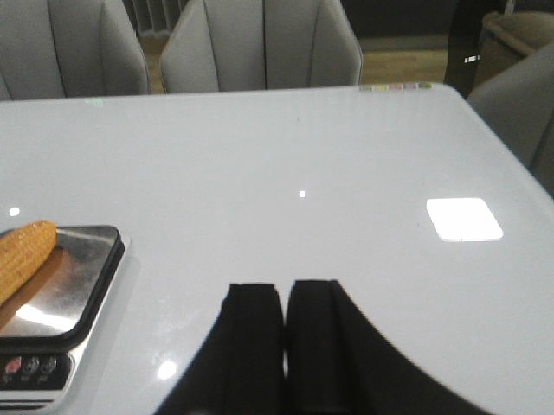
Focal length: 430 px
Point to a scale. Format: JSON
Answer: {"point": [95, 294]}
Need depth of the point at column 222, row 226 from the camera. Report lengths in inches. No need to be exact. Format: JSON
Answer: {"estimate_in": 20}
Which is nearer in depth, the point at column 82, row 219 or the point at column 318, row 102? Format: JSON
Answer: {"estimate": "point at column 82, row 219"}
